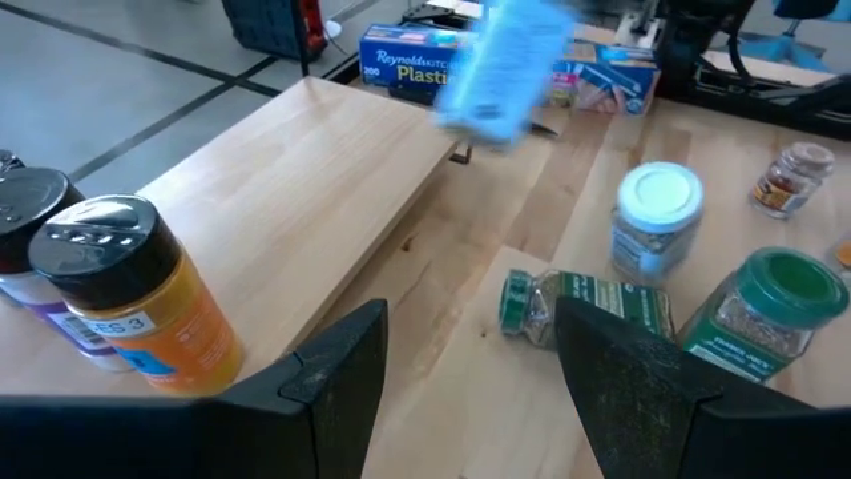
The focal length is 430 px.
A tray lid slides in from the camera's right side. Which is hidden first: the white-lidded jar near 657,213 or the orange-labelled jar near 108,253?

the white-lidded jar

If the camera focused exactly on the orange-labelled jar near 108,253, would the white-lidded jar near 657,213 be blurred because it lies in front of the focus or behind the focus?

behind the focus

Scanning the photo from the right edge inward, does the white-lidded jar near 657,213 show up earlier than the orange-labelled jar near 108,253?

yes

